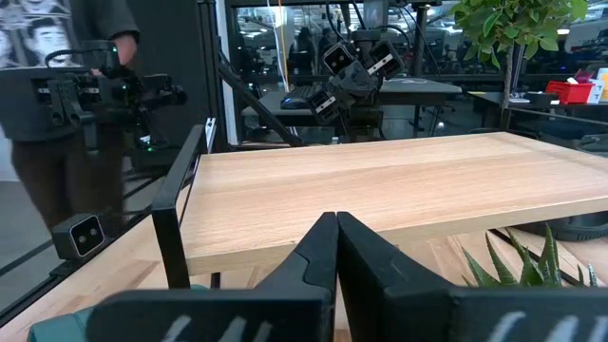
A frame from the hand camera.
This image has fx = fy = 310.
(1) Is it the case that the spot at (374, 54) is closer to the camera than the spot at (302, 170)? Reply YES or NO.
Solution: NO.
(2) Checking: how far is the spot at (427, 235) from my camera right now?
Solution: From where the picture was taken, the spot at (427, 235) is about 196 mm away.
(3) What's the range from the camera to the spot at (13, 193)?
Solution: Along the camera's viewing axis, the spot at (13, 193) is 2683 mm out.
